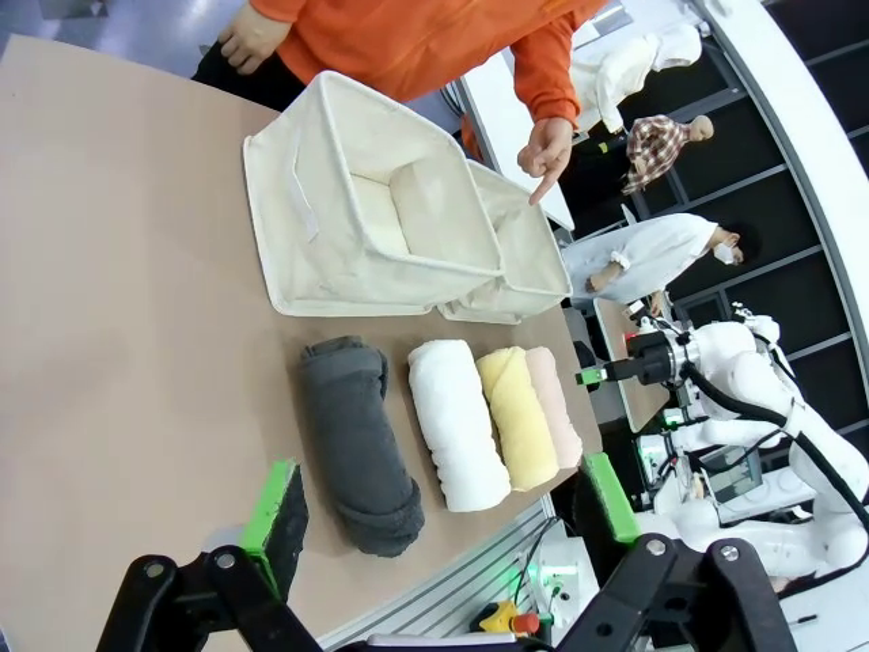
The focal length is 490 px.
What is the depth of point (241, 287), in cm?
44.9
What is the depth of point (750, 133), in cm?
337.7
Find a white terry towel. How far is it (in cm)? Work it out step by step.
Location: (444, 379)
Endpoints: (432, 341), (481, 509)
Size in pixels = √((481 − 432)² + (509 − 341)²) = 175 px
True size ≈ 20.7 cm
Depth = focal length × true size / size in pixels = 490 × 20.7 / 175 = 58.0 cm
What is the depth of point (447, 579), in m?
0.75
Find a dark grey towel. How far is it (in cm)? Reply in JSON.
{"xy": [375, 495], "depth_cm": 41.7}
